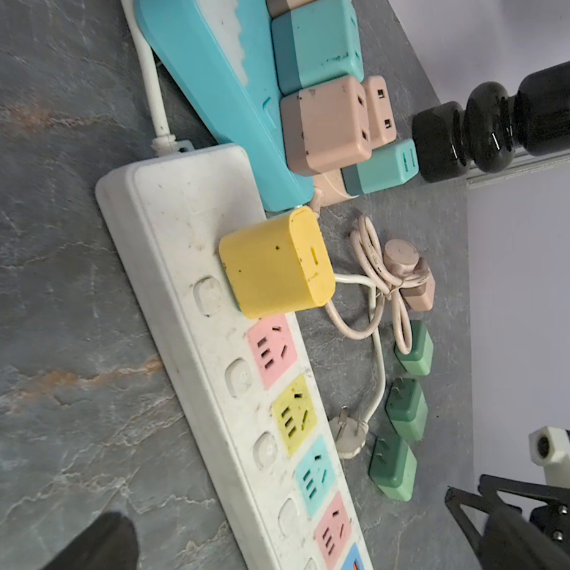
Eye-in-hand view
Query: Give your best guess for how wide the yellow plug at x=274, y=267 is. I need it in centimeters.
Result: 4.8cm
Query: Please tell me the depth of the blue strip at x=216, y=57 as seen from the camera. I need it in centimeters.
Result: 19.2cm
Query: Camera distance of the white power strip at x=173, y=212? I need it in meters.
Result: 0.180m
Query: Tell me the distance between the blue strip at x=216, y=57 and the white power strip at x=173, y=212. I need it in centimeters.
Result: 7.2cm
